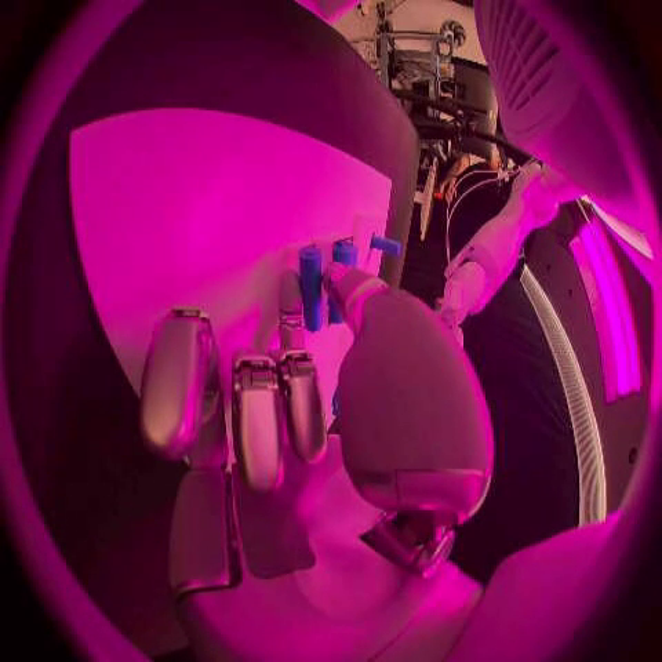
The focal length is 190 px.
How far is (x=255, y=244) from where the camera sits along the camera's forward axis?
0.105 m

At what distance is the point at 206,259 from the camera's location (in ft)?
0.265

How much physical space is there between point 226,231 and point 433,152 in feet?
5.528

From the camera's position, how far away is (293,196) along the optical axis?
4.66 inches

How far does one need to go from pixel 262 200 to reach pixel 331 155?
84 millimetres

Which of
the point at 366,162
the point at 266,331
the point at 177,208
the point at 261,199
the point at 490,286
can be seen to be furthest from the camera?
the point at 490,286

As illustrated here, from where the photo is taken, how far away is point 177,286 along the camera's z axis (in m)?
0.071

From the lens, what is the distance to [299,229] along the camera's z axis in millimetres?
135

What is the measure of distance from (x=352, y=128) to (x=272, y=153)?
0.378 ft

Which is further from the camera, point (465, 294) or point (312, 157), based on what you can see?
point (465, 294)

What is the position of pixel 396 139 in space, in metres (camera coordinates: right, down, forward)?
(0.130, -0.283, 0.263)

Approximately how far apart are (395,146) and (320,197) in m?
0.253

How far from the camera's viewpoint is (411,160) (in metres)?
0.403

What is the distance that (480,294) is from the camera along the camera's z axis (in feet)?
1.056

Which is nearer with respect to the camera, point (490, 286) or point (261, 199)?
point (261, 199)

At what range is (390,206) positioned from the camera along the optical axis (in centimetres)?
33.3

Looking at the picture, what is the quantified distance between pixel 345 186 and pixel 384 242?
10.3 cm

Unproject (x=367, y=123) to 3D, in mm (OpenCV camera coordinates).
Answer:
(49, -198, 167)

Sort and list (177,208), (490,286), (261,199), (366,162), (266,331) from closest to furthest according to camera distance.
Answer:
(177,208)
(261,199)
(266,331)
(366,162)
(490,286)

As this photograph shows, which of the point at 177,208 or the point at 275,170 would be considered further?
the point at 275,170

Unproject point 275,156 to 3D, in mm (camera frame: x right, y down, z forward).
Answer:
(-32, -86, 94)

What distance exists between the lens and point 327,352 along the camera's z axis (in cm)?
24.8

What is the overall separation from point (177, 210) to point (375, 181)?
256mm
